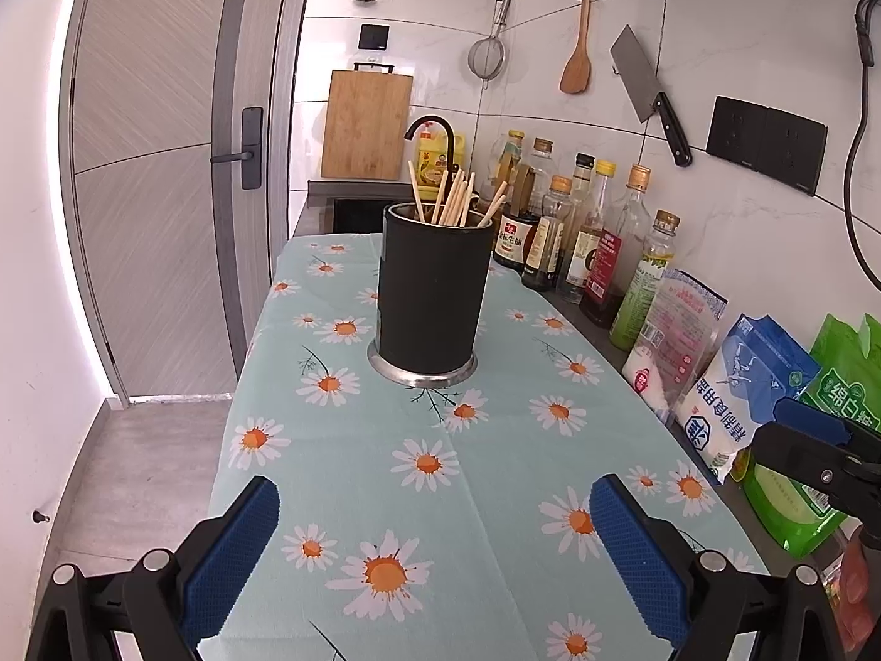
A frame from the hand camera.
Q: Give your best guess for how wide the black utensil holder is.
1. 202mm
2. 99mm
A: 2
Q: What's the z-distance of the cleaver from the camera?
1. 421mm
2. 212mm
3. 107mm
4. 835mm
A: 1
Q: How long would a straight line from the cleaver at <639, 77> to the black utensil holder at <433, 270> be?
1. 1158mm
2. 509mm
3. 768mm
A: 2
